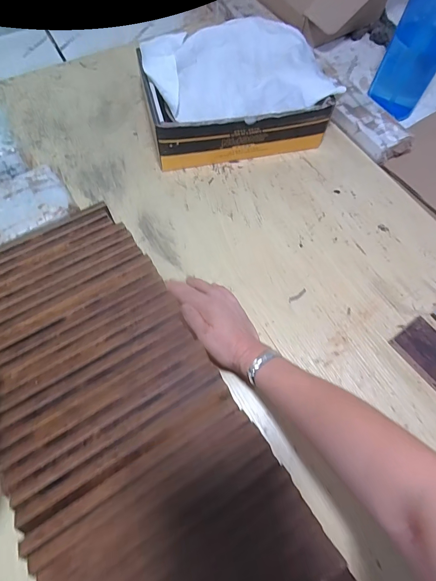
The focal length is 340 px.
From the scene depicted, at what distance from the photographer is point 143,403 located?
38.2 centimetres

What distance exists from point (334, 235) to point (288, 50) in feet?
1.119

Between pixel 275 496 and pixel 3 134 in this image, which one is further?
pixel 3 134

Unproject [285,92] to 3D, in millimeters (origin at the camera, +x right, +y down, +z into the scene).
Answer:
(110, -323, 550)

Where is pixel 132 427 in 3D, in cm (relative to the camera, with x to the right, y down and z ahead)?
(-9.4, 15.1, 37.2)

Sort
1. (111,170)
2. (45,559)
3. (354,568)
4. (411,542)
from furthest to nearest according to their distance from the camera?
(111,170)
(354,568)
(45,559)
(411,542)

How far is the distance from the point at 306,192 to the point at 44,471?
0.555 meters

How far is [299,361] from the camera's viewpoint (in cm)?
45.9

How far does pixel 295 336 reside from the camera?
47.5cm

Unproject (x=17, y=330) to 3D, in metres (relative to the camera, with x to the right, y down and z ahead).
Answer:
(-0.245, 0.049, 0.411)

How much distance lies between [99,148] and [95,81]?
188 mm

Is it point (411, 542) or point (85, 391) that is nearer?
point (411, 542)

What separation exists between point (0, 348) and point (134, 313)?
0.523ft

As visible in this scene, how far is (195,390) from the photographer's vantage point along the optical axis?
1.277ft

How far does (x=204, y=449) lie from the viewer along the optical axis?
357mm

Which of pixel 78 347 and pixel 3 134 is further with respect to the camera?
pixel 3 134

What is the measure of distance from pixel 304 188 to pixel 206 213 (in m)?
0.185

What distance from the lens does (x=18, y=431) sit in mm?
367

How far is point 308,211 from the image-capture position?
58.1 cm

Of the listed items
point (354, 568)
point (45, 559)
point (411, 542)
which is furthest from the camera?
point (354, 568)

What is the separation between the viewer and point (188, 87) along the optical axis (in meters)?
0.579

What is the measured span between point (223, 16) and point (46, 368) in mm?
901

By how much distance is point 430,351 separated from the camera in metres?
0.456
